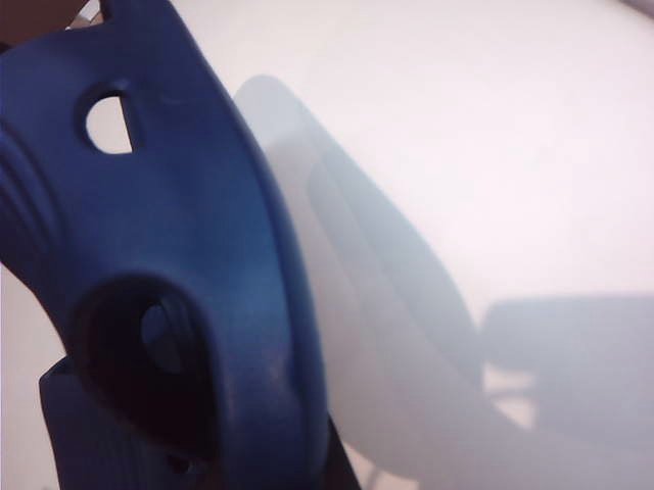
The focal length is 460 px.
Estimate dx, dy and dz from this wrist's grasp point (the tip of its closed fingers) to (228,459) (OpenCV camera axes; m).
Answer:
(-0.008, -0.001, -0.019)

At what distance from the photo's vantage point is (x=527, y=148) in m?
0.206

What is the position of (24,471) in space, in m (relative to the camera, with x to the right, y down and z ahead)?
(-0.288, 0.213, 0.431)

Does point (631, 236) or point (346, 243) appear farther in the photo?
point (346, 243)

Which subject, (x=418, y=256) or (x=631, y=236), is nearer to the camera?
(x=631, y=236)

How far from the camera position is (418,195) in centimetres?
23.6

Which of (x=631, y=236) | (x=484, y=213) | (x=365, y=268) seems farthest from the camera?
(x=365, y=268)

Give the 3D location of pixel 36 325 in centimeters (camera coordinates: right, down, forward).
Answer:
(-32.1, 8.9, 50.5)

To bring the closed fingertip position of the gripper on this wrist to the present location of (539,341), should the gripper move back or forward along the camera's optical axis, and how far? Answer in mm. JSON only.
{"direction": "forward", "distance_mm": 86}

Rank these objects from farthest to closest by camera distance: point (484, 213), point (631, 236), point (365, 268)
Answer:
point (365, 268) > point (484, 213) > point (631, 236)

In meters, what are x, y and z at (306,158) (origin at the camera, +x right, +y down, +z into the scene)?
(-0.017, -0.054, 0.298)

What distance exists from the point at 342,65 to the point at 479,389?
212 mm

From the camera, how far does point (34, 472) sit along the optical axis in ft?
1.373

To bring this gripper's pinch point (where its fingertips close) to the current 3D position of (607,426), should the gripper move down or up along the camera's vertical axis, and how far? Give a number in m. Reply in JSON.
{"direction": "down", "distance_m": 0.026}

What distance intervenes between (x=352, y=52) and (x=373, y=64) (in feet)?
0.079

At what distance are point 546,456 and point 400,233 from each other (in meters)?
0.115

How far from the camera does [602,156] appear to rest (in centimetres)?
18.5

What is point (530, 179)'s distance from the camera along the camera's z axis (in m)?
0.201

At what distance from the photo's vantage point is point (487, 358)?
0.192 meters

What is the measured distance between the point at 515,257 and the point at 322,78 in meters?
0.183

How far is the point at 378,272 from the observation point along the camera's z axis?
0.782 ft

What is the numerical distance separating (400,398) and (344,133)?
0.156 meters

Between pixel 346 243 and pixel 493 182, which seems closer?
pixel 493 182

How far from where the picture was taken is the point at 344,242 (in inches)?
10.16

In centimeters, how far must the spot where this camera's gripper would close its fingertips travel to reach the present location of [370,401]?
13.4

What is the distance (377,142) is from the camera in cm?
26.3

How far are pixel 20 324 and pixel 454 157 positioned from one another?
53.5 cm
